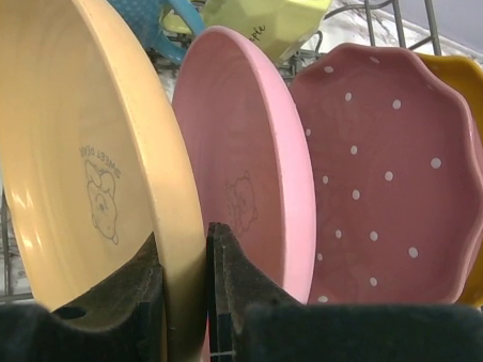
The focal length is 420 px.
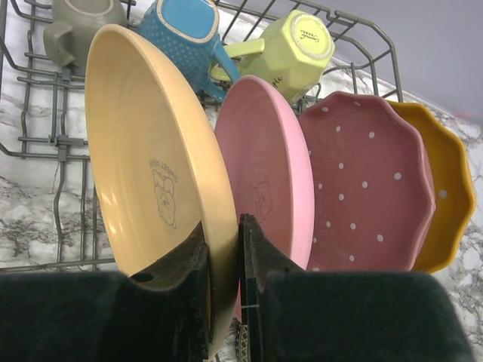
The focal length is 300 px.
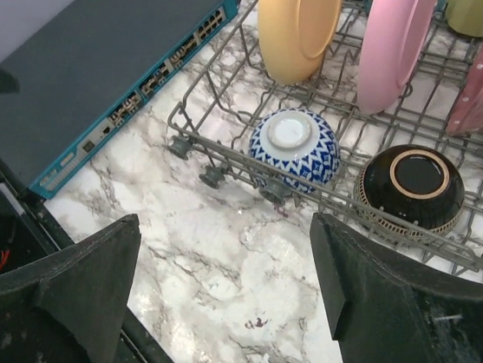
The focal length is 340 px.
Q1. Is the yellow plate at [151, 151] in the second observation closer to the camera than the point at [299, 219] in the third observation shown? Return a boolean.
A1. True

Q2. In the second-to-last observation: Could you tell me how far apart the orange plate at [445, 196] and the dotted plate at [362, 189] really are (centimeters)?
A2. 6.8 centimetres.

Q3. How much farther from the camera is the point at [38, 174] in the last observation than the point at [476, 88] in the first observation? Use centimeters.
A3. 20.7 centimetres.

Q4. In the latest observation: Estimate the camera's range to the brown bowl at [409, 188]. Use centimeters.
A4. 32.5 centimetres.

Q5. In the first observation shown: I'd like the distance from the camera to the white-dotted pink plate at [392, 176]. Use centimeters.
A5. 27.2 centimetres.

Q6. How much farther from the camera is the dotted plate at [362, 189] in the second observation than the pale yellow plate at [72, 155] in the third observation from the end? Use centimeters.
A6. 6.3 centimetres.

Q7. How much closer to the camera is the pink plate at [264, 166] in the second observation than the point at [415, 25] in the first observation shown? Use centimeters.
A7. 27.2 centimetres.

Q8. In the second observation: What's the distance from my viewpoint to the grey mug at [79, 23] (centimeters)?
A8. 25.3 centimetres.

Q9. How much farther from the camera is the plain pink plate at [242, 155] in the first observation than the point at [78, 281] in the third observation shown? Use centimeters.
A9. 15.8 centimetres.

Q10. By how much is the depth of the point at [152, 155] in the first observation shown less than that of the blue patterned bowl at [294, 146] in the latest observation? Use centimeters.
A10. 27.7 centimetres.

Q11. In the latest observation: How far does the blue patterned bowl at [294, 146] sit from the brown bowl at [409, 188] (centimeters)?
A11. 12.3 centimetres.

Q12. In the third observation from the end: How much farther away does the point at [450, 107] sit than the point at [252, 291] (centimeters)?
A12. 13.7 centimetres.

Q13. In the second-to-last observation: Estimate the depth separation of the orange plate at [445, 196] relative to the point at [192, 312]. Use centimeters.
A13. 18.4 centimetres.

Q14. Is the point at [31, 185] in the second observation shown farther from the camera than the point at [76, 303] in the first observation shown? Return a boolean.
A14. True

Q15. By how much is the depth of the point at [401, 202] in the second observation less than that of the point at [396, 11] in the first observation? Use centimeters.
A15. 18.3 centimetres.

